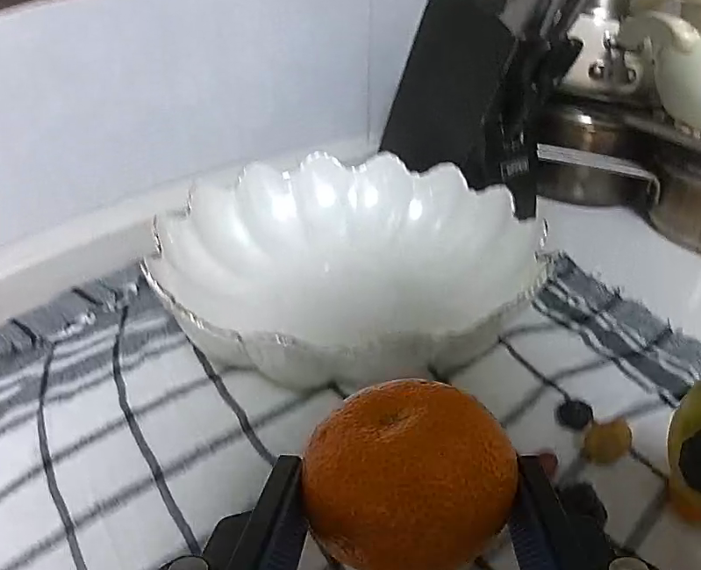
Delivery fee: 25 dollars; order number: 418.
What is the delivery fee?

The delivery fee is 25 dollars.

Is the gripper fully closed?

No, its fingers are held apart around a round orange fruit.

Pick the nearer of the black knife block @ [467, 104] and the checked cloth @ [63, 481].

The checked cloth.

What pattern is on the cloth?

Dark crossing lines on white

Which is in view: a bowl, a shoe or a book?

Bowl

